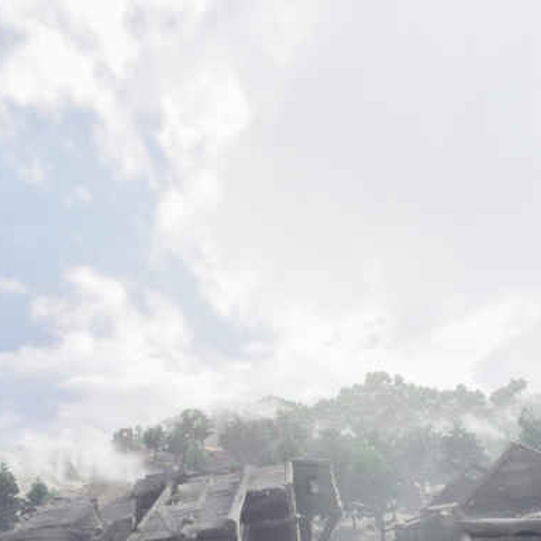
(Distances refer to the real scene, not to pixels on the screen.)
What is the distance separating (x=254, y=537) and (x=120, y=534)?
17687mm

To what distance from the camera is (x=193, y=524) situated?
65.6 ft

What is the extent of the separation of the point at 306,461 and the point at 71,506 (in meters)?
32.5

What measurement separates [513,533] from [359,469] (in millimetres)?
32461

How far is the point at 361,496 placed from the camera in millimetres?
39168

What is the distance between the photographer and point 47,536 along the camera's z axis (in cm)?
4102

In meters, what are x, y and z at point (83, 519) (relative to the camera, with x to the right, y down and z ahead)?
(-18.77, 25.75, 44.26)

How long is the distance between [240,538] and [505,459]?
1494 centimetres

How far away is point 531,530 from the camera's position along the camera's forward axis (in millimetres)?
10386

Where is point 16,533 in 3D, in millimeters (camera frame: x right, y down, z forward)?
(-23884, 25353, 41497)

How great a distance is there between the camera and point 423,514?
90.1 feet

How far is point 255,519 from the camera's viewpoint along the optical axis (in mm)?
23824

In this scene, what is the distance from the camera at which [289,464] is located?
24.6 metres

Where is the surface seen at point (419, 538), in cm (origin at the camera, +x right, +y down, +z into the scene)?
(1177, 2148, 3266)

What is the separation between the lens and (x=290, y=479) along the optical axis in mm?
22811

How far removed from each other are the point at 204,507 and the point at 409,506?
55.4 m

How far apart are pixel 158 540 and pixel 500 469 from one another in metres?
18.3

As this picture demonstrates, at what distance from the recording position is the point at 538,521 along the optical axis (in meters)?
10.5
